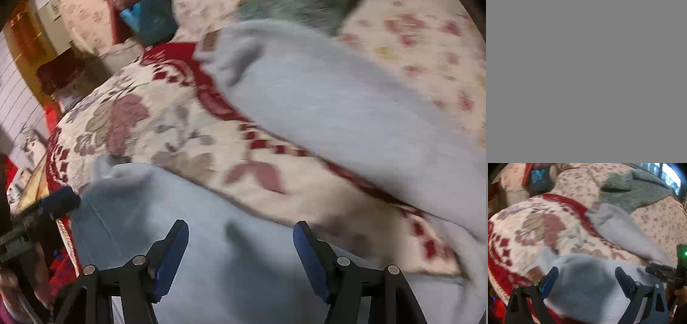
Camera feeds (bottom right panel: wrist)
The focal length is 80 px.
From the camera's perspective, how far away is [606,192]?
0.35 metres

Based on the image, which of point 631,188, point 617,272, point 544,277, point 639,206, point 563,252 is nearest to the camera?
point 544,277

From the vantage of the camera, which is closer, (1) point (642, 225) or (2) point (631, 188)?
(2) point (631, 188)

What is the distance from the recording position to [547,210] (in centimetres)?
24.6

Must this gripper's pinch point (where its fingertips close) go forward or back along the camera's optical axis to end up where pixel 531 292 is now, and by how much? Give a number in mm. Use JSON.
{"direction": "back", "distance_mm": 78}

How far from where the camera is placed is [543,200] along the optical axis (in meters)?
0.29

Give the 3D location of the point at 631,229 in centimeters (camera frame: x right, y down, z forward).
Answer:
(23.2, -8.8, 33.7)

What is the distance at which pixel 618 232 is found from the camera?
1.123 feet

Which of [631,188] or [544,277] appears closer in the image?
[544,277]

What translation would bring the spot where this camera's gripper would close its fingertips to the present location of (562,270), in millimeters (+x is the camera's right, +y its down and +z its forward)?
(-57, 23, 36)

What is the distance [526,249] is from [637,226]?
0.52m

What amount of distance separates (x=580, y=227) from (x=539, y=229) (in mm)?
191

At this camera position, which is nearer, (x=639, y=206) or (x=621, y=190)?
(x=621, y=190)

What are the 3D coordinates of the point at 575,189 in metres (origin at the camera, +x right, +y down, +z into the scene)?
(-0.074, -0.378, 0.398)

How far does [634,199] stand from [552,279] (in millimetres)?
470

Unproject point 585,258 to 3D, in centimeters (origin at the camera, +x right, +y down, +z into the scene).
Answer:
(-0.4, 3.3, 21.0)

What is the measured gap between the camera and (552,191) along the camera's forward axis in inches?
18.57

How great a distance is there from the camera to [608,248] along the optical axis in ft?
1.08

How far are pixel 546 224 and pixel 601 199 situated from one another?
320mm

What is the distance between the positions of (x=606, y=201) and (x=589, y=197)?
106mm

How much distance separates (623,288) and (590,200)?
450mm

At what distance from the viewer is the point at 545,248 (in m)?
0.19

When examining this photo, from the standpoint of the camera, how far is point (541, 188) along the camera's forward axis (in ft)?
1.65

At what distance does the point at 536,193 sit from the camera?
0.54 metres

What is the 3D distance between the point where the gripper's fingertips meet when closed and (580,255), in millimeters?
85

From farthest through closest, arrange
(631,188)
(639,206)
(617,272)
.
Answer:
(639,206) > (631,188) > (617,272)

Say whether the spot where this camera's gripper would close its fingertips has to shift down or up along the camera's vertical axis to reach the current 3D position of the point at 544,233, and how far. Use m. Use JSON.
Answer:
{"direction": "up", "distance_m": 0.073}
